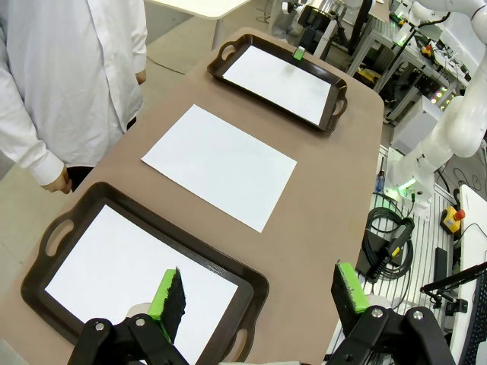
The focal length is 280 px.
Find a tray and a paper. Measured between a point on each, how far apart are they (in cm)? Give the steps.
Tray: at (244, 308), depth ≈ 46.6 cm
Paper: at (224, 165), depth ≈ 60.4 cm
Gap in the image plane ≈ 27.1 cm
Depth gap = 60.4 - 46.6 = 13.8 cm
Straight-line distance = √(gap in the image plane² + depth gap²) = √(27.1² + 13.8²) = 30.4 cm
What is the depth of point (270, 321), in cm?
46.8
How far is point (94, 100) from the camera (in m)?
0.54
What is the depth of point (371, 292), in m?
0.68
